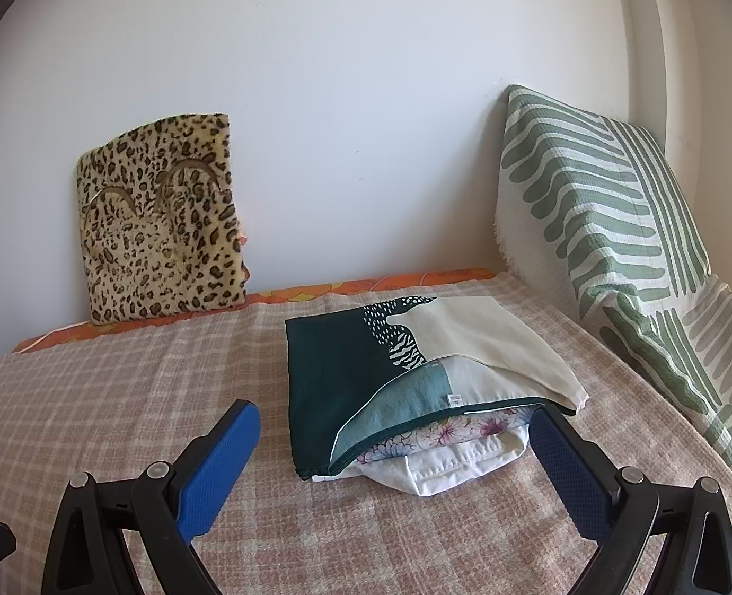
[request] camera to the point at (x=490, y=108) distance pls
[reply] about 588 mm
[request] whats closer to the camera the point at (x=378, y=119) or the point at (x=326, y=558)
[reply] the point at (x=326, y=558)
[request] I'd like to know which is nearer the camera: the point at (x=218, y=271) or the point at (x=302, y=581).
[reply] the point at (x=302, y=581)
